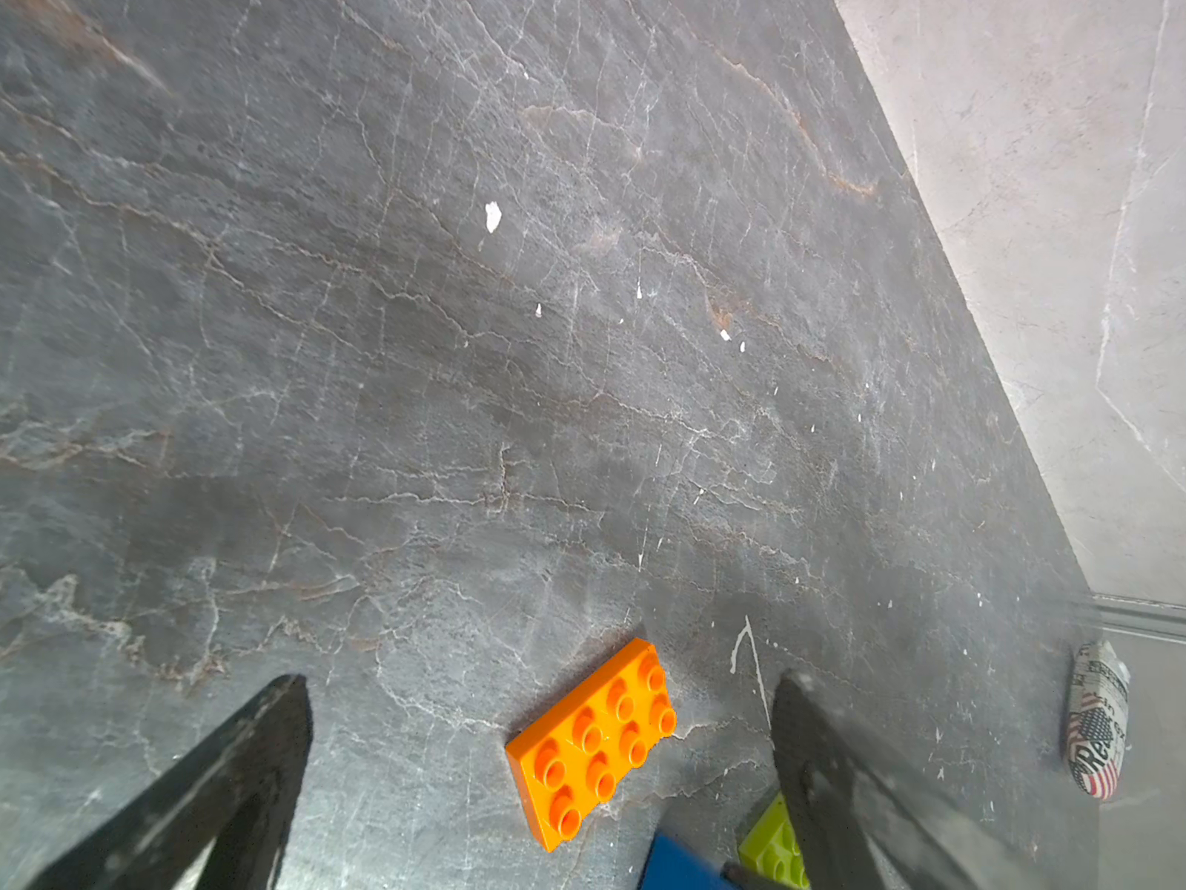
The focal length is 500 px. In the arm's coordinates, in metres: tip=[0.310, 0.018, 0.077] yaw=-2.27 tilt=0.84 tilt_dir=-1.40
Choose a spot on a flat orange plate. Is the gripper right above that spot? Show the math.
Flat orange plate: pixel (592, 744)
Going straight down, the gripper lands at: (416, 635)
Gap right in the picture ≈ 0.058 m
Gap up in the picture ≈ -0.038 m
Picture right, in the arm's axes = (cos(yaw), sin(yaw)) = (cos(-2.27), sin(-2.27)) = (-0.644, -0.765)
Picture up, in the arm's axes = (-sin(yaw), cos(yaw)) = (0.765, -0.644)
Move = gap right × picture right + gap up × picture up = 0.058 × (-0.644, -0.765) + (-0.038) × (0.765, -0.644) = (-0.066, -0.020) m
Target = tip + move = (0.310, 0.018) + (-0.066, -0.020) = (0.244, -0.002) m
Distance to move = √((-0.066)² + (-0.020)²) = 0.069 m
Lined up (within 0.02 m)? 0.069 ≥ 0.02, so no
